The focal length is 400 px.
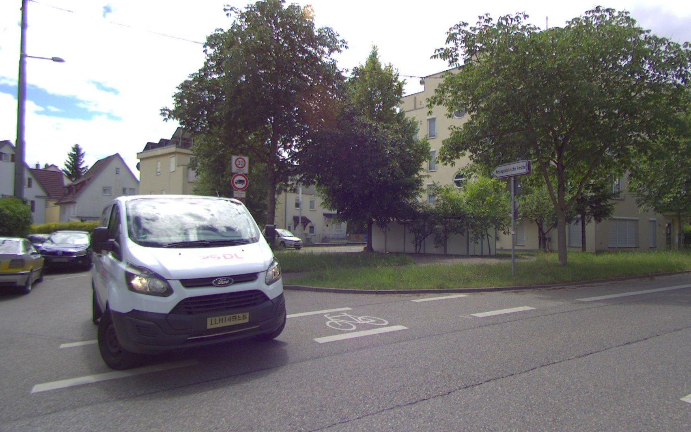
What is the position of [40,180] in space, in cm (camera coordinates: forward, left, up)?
(5646, 4216, 473)

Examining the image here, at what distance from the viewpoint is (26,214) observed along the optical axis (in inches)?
667

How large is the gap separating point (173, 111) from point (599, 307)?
1385 cm

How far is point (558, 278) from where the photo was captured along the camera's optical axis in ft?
35.2

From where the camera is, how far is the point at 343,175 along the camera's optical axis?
73.1 feet

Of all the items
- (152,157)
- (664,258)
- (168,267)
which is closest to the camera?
(168,267)

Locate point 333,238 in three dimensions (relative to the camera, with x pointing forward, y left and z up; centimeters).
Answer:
(4479, 132, -242)

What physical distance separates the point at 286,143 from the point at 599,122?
45.2 feet

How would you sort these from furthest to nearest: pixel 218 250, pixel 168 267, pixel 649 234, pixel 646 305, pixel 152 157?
pixel 152 157 → pixel 649 234 → pixel 646 305 → pixel 218 250 → pixel 168 267

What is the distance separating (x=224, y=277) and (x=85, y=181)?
55.3 meters

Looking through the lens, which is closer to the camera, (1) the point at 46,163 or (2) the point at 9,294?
(2) the point at 9,294

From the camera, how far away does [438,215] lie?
20.5 meters

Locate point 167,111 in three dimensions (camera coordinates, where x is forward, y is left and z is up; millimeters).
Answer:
(15348, 6732, 3794)

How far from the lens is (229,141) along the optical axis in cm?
1787

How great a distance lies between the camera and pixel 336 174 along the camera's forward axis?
22449mm

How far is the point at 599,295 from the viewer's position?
8.30 metres

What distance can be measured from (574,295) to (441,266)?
3.93m

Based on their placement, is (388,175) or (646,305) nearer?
(646,305)

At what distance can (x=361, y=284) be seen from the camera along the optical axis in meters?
9.74

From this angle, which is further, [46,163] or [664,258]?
[46,163]

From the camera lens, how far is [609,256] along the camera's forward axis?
15.2 metres

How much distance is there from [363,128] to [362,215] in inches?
317

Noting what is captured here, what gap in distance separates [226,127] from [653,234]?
31853 millimetres
